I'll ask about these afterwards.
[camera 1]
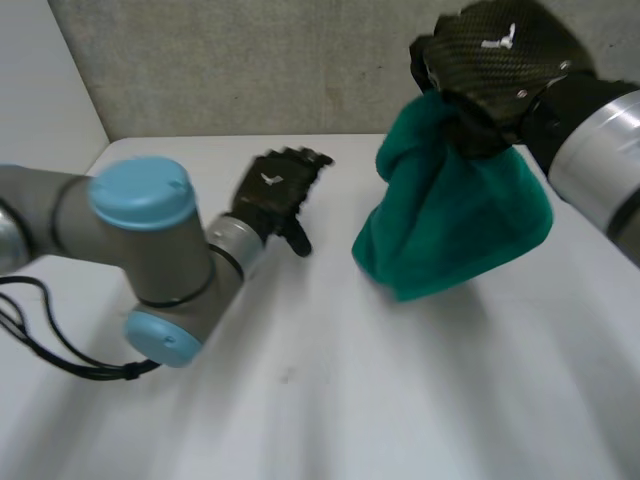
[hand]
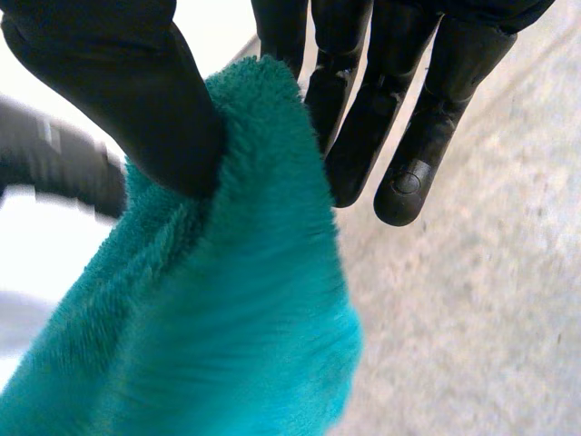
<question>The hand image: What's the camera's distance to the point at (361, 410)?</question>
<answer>Looks like 25.4 inches.</answer>
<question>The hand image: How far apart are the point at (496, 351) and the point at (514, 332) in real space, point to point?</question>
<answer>Looks like 1.7 inches.</answer>
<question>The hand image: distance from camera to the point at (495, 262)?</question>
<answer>Close to 23.9 inches.</answer>
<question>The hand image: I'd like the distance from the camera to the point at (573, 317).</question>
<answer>About 21.6 inches from the camera.</answer>
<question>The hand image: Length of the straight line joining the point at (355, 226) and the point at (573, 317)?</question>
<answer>Approximately 14.8 inches.</answer>
